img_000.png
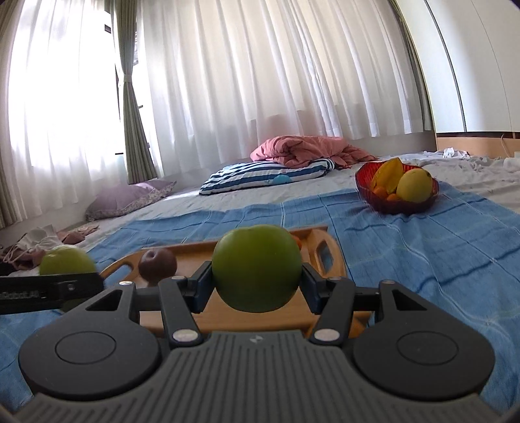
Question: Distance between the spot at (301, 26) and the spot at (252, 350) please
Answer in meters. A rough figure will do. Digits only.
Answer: 2.01

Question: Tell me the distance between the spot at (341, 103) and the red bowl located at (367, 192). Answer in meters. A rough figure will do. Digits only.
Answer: 1.34

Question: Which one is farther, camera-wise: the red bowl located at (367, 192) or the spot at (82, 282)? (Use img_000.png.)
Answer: red bowl located at (367, 192)

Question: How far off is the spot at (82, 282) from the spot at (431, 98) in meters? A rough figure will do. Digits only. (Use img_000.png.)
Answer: 1.95

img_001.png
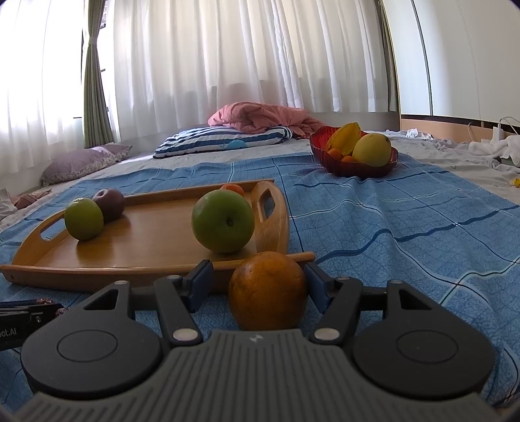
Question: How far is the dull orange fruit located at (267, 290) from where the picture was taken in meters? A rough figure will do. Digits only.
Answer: 0.11

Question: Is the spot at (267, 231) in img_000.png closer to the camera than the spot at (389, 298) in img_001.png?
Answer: nope

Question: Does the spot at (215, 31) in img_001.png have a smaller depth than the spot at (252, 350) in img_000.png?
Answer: nope

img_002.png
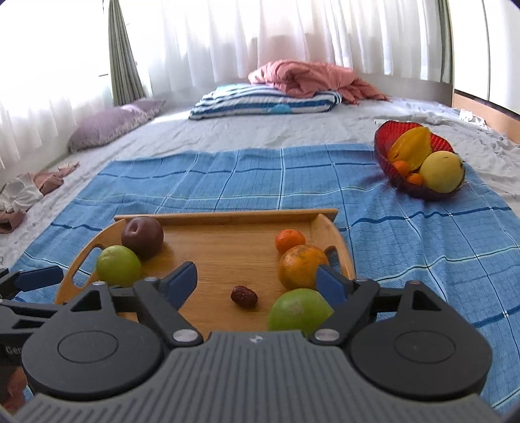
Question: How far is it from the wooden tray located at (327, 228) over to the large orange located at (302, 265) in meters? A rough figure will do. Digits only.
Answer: 0.09

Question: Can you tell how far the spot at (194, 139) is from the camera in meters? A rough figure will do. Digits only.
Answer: 0.83

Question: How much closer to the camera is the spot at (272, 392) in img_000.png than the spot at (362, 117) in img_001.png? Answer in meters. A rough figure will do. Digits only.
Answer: 1.61

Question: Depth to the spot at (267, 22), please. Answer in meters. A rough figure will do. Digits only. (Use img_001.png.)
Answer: 1.40

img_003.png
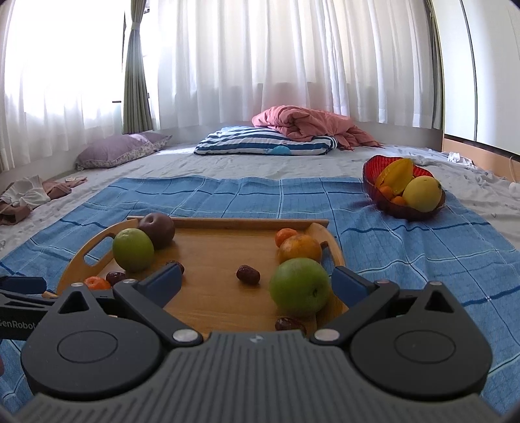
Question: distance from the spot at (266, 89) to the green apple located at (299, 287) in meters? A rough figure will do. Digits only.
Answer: 1.62

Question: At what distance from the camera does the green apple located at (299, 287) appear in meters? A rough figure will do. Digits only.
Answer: 0.21

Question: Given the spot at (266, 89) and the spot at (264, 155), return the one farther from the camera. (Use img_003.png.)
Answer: spot at (266, 89)

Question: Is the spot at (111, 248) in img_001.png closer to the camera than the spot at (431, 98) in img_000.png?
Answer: yep

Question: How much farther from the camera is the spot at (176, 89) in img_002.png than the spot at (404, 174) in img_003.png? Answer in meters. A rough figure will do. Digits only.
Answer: 1.05

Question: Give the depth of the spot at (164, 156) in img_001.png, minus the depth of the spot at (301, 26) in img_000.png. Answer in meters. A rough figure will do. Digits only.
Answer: -0.24

